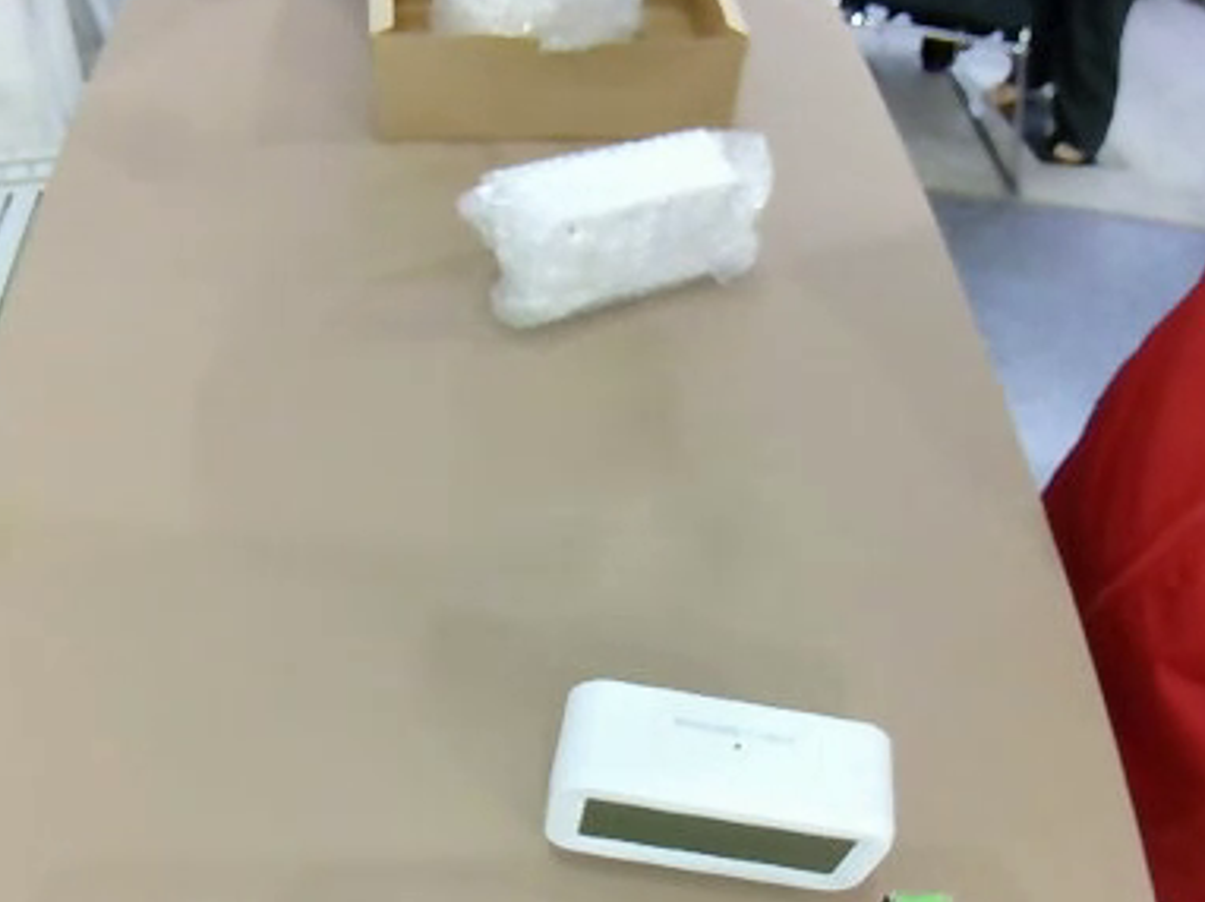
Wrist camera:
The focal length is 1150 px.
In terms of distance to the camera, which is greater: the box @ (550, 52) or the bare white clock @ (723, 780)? the box
